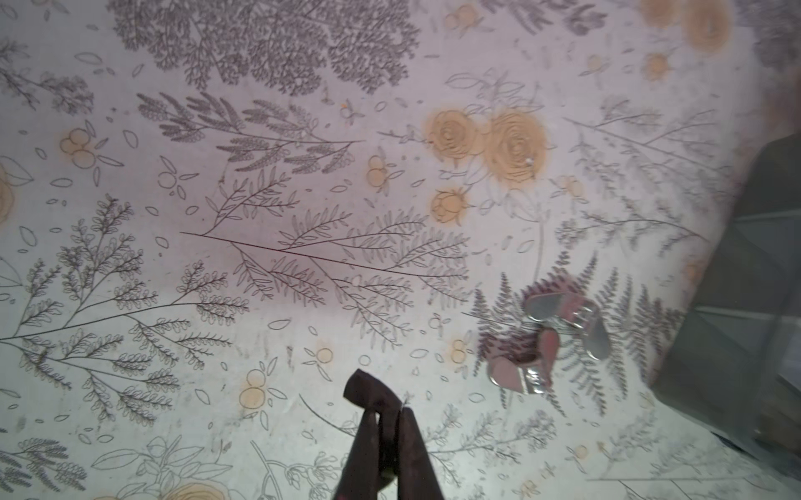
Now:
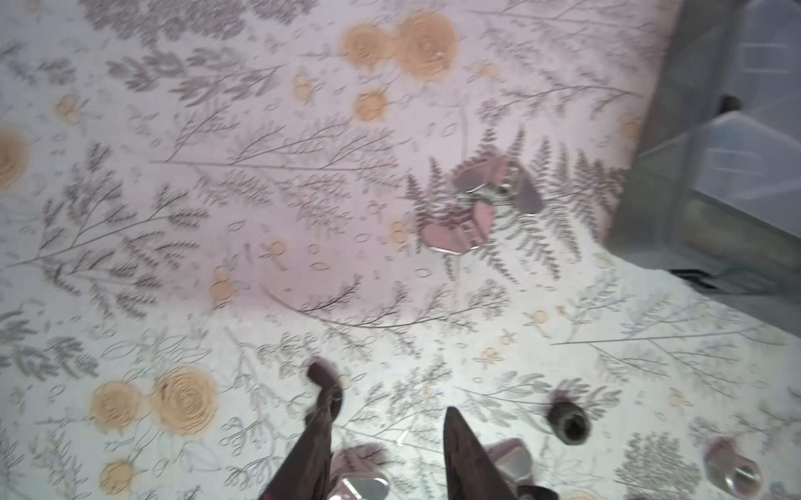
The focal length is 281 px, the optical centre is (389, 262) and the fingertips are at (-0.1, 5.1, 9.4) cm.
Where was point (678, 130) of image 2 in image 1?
[759, 307]
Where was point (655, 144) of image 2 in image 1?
[726, 307]
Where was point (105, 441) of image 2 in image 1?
out of view
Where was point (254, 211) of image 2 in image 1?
[303, 309]
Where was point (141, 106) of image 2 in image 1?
[177, 159]
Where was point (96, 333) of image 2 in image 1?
[88, 437]
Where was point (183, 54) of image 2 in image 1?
[239, 104]
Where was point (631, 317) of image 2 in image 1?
[660, 458]
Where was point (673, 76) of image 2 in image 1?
[746, 235]
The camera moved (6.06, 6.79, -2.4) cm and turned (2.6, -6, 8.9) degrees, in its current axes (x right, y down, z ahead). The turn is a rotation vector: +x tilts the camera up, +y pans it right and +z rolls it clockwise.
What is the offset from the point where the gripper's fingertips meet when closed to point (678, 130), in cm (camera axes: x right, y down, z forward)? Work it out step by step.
Match in image 1: (759, 307)
Lens distortion: small
Corrected for the turn = (759, 307) rotated by (-2.6, 6, -8.9) degrees = (859, 258)
Shift in x = 859 − 678 = 181 px
Pixels from centre = 859 − 389 = 470 px
Depth = (focal length × move right − pixels from centre × move ahead) / shift = (281 × 6.06 − 470 × (-2.4)) / 181 = (1702.86 − (-1128)) / 181 = 2830.86 / 181 = 15.6 cm
Right of the camera ≈ 16.1 cm
Down from the camera ≈ -6.9 cm
Offset = (right, down, depth) − fingertips = (16.1, -6.9, 15.6) − (-0.1, 5.1, 9.4) = (16.2, -12.0, 6.2) cm
Would closing now pinch that exact spot? no
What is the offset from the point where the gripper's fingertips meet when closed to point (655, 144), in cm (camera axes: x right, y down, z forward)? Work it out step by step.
Match in image 1: (726, 307)
Lens distortion: small
Corrected for the turn = (726, 307) rotated by (-2.6, 6, -8.9) degrees = (815, 264)
Shift in x = 815 − 655 = 160 px
Pixels from centre = 815 − 389 = 426 px
Depth = (focal length × move right − pixels from centre × move ahead) / shift = (281 × 6.06 − 426 × (-2.4)) / 160 = (1702.86 − (-1022.4)) / 160 = 2725.26 / 160 = 17.0 cm
Right of the camera ≈ 16.1 cm
Down from the camera ≈ -6.7 cm
Offset = (right, down, depth) − fingertips = (16.1, -6.7, 17.0) − (-0.1, 5.1, 9.4) = (16.2, -11.8, 7.6) cm
Would closing now pinch that exact spot? no
